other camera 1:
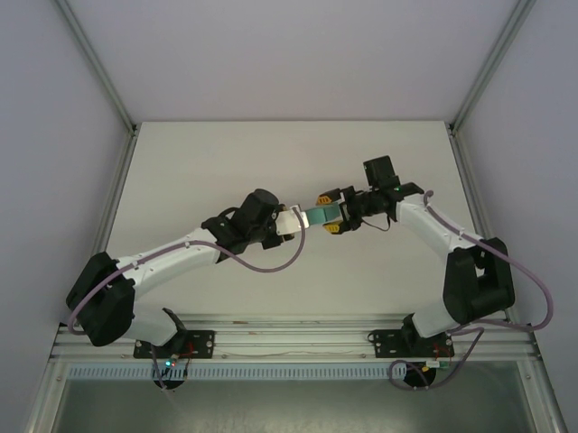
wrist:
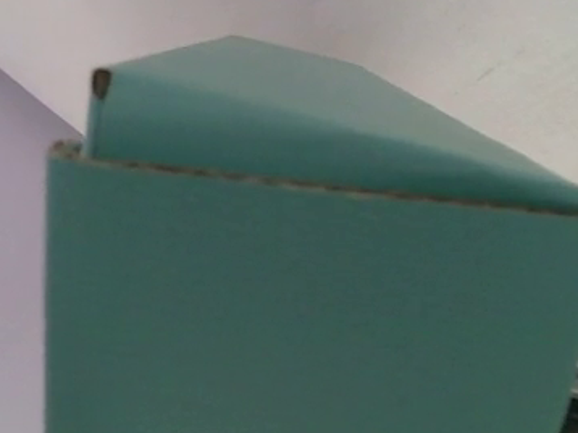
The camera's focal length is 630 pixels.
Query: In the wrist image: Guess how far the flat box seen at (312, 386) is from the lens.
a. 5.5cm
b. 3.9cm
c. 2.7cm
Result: a
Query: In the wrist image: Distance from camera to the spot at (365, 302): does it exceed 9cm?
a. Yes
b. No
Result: b
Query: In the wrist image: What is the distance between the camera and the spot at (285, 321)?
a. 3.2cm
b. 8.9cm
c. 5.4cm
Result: c
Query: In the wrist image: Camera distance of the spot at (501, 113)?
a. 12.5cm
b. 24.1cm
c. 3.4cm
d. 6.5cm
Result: b
